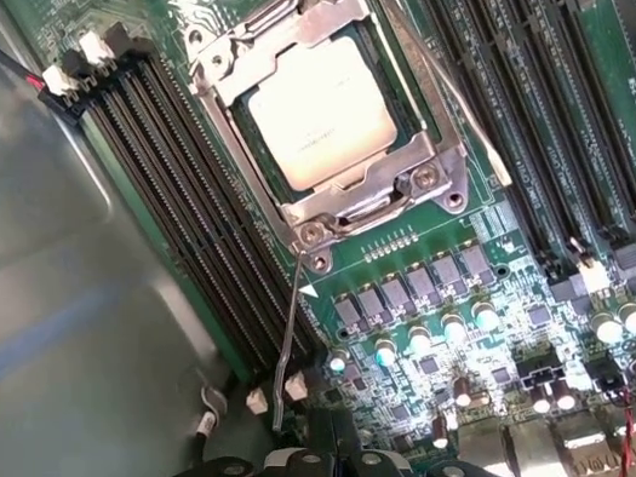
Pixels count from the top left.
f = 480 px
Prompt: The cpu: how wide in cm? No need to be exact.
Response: 4

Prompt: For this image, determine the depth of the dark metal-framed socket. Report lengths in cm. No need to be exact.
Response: 16

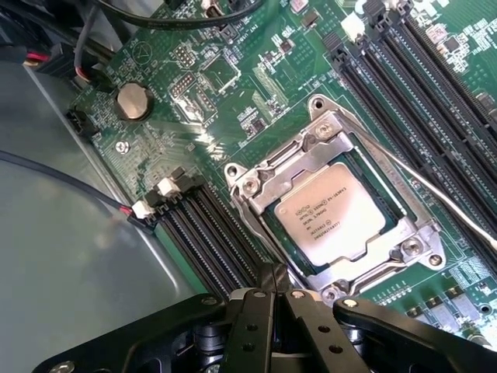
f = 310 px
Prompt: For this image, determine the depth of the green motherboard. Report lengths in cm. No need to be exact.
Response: 16

